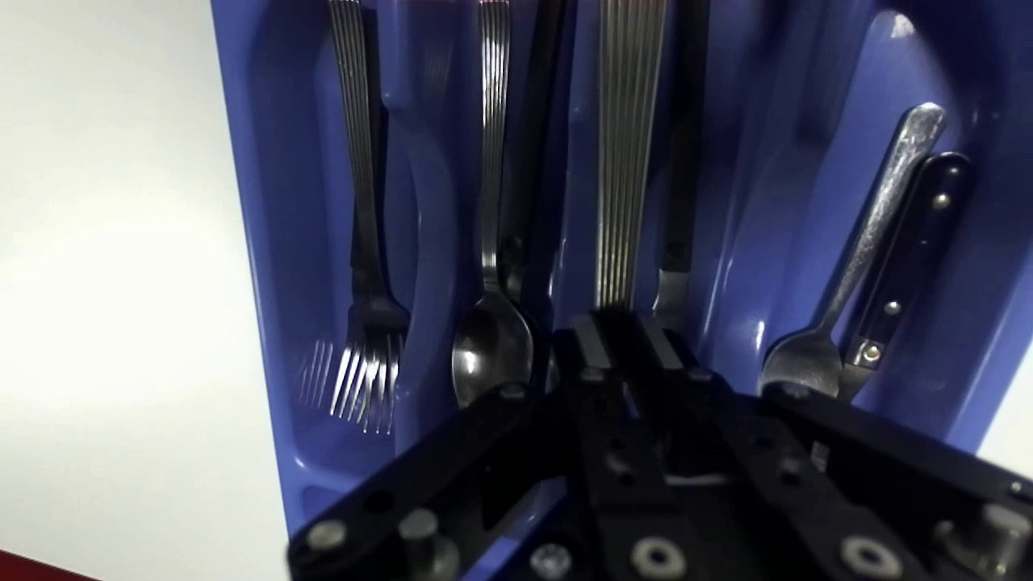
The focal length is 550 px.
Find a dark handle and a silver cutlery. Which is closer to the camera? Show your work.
Dark handle: pixel (941, 186), depth ≈ 19.6 cm
Silver cutlery: pixel (618, 67), depth ≈ 14.3 cm
Compare the depths: 14.3 < 19.6
Answer: silver cutlery
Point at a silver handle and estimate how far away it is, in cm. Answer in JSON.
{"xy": [920, 127], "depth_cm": 19.6}
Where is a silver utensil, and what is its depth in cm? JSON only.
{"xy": [801, 361], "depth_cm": 23.2}
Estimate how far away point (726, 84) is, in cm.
20.9
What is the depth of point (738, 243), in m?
0.223
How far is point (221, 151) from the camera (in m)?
0.282
